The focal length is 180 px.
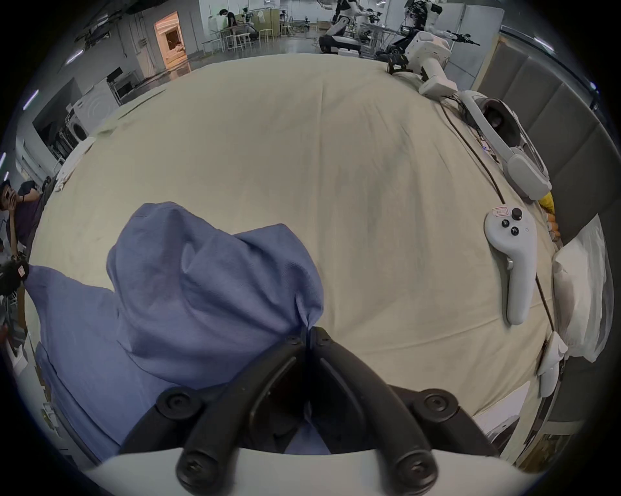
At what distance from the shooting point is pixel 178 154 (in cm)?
15.6

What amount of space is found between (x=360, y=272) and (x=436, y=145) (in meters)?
0.21

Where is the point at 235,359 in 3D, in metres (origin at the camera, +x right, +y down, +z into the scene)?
(-0.047, 0.070, 0.096)

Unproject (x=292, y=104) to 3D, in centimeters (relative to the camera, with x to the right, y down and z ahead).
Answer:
(-2.3, -18.8, 19.1)

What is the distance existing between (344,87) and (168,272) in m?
0.34

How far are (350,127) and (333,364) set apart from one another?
0.22 m

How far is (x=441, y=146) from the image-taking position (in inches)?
6.94

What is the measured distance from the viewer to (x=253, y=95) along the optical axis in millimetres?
206

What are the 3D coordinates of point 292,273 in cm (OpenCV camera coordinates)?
(-1.1, 1.5, 10.7)

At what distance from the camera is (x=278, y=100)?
0.20 m

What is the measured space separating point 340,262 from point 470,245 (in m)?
0.13

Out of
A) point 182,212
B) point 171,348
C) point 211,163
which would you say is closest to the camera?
point 171,348

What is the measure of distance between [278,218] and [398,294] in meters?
0.10

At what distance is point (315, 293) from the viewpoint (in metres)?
0.10

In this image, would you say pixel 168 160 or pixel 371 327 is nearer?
pixel 371 327

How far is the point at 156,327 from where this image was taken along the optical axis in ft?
0.30

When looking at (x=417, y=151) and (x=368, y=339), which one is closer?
(x=368, y=339)

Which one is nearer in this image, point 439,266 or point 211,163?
point 439,266

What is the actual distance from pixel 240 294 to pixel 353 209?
9.9cm

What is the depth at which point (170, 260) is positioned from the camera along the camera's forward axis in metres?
0.11

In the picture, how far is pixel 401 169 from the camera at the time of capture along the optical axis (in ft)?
0.50

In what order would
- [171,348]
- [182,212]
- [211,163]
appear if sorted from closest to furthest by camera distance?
1. [171,348]
2. [182,212]
3. [211,163]

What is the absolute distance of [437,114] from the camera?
220mm
